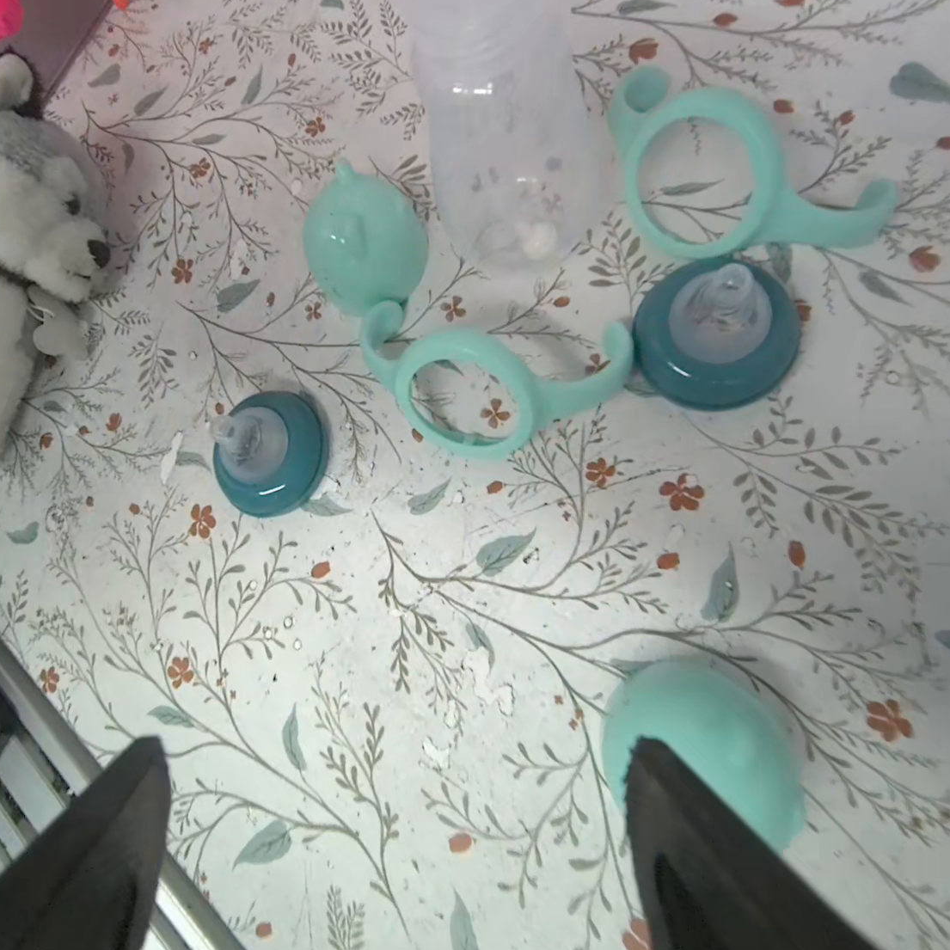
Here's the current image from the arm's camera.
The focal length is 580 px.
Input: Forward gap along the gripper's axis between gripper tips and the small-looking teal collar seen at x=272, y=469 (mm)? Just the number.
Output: 206
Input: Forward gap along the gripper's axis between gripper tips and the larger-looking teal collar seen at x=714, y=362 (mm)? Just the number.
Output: 176
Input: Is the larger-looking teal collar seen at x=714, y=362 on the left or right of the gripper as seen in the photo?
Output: right
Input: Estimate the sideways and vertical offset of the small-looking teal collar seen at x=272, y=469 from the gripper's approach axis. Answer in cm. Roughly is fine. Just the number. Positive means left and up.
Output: (7, -6)
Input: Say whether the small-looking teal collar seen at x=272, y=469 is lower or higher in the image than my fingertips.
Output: higher
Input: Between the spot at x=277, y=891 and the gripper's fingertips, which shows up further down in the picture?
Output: the spot at x=277, y=891
